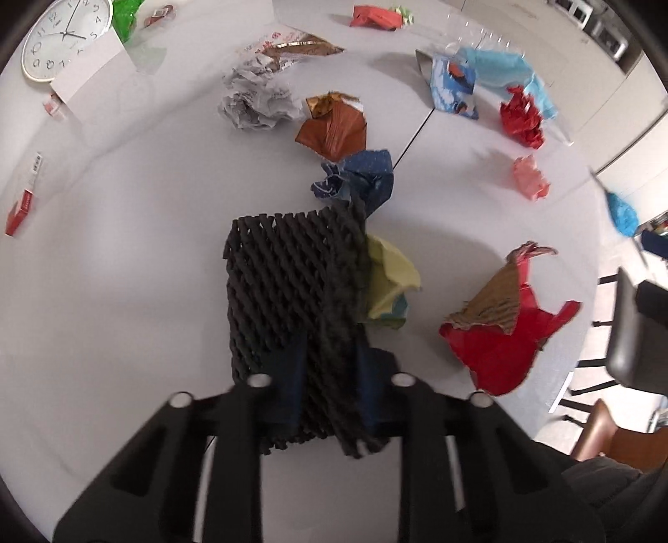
depth at point (522, 231): 160 mm
depth at point (490, 321): 99 mm
depth at point (349, 443): 100 mm
depth at point (264, 299): 122 mm
